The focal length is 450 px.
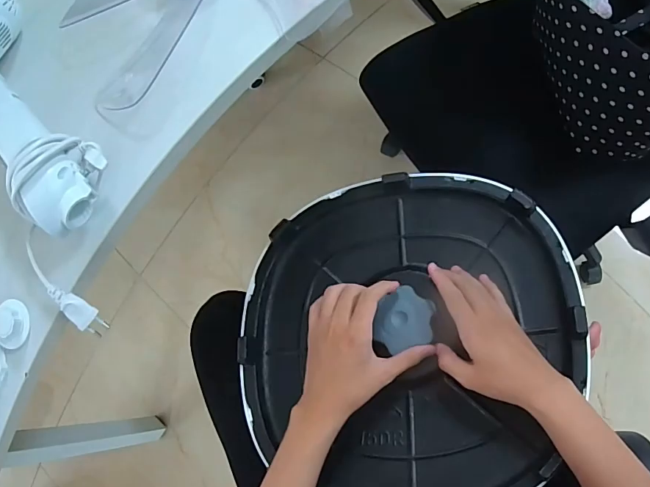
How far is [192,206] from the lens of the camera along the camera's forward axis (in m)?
1.28

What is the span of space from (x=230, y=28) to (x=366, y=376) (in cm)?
37.5

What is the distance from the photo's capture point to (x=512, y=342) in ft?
1.30

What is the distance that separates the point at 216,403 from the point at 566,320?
1.483 ft

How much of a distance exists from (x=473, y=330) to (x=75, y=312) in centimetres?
38.0

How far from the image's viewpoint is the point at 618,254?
100.7cm

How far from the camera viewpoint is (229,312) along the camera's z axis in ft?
1.93

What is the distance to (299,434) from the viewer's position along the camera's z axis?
1.355 feet

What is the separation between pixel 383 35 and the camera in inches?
51.16

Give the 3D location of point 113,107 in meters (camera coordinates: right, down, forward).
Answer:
(-0.225, -0.149, 0.423)

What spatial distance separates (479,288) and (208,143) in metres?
1.05

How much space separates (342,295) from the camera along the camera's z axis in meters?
0.47

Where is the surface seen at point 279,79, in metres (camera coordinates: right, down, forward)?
(-0.151, -0.497, 1.296)

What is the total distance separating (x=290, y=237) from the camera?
56.3cm

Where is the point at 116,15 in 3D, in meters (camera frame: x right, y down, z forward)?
(-0.258, -0.279, 0.448)

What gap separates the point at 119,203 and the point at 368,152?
0.88 meters

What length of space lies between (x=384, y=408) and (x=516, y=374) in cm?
15.6

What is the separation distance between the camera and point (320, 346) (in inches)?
17.61
